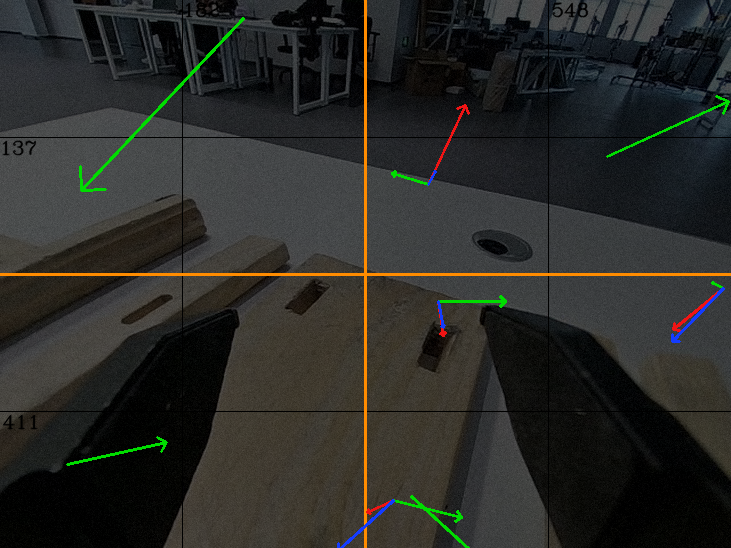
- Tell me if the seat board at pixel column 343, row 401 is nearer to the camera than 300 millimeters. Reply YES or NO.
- YES
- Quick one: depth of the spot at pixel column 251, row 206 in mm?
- 370 millimeters
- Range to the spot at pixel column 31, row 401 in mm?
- 158 millimeters
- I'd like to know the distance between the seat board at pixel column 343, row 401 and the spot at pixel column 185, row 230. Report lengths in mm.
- 222 millimeters
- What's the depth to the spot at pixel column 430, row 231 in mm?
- 357 millimeters
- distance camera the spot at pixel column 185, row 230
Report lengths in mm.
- 298 millimeters
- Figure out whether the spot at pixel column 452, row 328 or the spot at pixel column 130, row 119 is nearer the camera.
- the spot at pixel column 452, row 328
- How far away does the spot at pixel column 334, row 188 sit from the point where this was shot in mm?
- 420 millimeters
